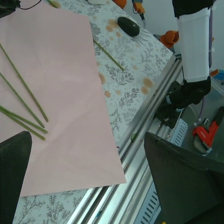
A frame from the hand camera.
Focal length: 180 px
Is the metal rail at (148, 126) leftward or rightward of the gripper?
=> right
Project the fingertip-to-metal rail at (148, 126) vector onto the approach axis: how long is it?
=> 23.0cm
